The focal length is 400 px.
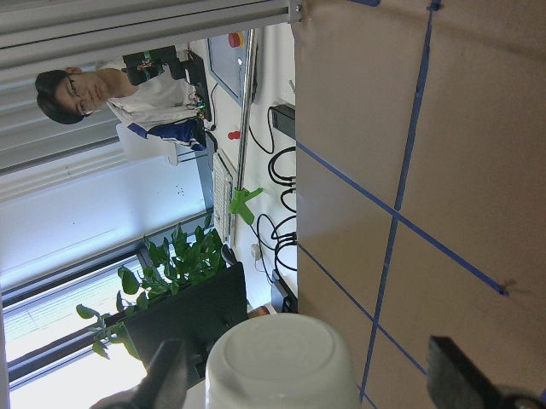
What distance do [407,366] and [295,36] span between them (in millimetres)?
545

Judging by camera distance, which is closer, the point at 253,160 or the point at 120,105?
the point at 253,160

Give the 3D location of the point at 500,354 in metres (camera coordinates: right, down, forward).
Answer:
(0.263, 0.176, 0.460)

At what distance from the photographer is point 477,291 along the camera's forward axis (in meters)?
0.457

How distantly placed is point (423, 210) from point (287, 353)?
379 millimetres

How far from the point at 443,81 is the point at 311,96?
23.7cm

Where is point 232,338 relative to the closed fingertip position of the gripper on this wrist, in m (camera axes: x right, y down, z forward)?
(-0.029, -0.003, 0.000)

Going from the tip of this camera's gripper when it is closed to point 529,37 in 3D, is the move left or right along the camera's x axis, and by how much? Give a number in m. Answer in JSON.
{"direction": "right", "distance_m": 0.190}

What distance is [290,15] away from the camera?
523 millimetres

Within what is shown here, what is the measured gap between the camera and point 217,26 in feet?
1.577

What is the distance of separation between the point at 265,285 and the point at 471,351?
35.74 inches

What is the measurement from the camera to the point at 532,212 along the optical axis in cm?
36.4

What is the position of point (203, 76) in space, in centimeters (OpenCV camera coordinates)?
(-20.9, -37.6, 116.1)

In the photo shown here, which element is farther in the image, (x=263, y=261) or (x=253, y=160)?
(x=263, y=261)

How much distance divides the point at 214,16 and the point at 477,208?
0.368 m

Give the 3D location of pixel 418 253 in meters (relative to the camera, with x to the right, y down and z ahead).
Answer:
(0.188, 0.064, 0.520)

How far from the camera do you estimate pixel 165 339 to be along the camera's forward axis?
1014 millimetres

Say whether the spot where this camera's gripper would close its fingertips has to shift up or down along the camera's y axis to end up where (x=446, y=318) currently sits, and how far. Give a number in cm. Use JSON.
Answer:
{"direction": "down", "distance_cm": 9.1}

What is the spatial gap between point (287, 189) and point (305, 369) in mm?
797

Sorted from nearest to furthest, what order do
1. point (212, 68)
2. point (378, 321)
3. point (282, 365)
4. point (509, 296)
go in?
point (282, 365), point (509, 296), point (378, 321), point (212, 68)

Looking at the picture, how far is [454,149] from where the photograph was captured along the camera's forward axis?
0.413m

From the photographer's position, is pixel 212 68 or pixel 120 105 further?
pixel 120 105

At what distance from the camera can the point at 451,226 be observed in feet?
1.491

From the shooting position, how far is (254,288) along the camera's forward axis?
148.5 centimetres

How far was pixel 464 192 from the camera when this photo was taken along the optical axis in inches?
16.60

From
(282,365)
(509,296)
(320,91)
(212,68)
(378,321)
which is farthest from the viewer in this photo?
(212,68)

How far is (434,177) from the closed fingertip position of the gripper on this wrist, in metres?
0.346
